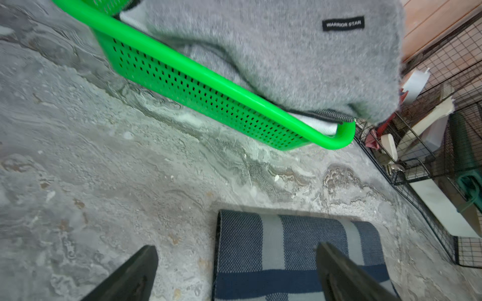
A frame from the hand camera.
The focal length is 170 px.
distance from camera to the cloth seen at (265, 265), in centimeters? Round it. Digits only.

20

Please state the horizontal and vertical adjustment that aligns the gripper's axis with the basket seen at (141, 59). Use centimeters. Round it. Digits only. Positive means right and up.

[-10, 9]

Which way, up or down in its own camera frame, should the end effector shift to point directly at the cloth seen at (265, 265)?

down

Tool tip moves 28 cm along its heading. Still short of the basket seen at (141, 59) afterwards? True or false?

false

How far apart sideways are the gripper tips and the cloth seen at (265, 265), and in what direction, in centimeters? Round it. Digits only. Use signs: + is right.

3

